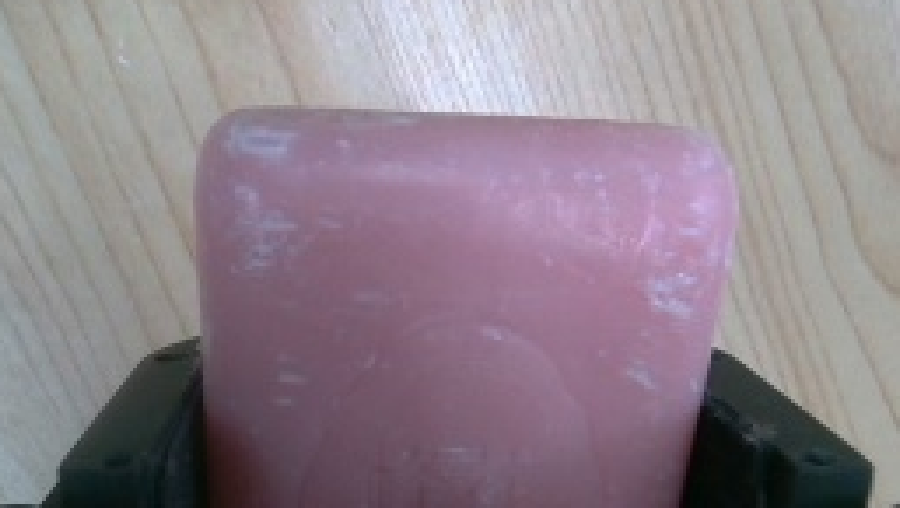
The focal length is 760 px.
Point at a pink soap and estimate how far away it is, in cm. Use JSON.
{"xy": [464, 268], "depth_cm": 7.0}
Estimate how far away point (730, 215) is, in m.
0.071
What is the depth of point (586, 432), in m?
0.076
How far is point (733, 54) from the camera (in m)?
0.146
